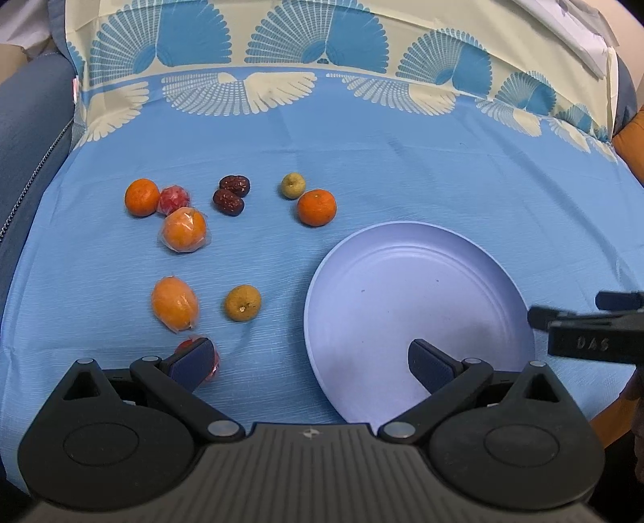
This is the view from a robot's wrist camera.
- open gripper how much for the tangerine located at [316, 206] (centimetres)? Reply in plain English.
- 3.7 cm, roughly.
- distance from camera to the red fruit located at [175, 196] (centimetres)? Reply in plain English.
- I'd say 25.7 cm.
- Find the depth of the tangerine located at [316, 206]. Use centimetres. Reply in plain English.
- About 27.0 cm.
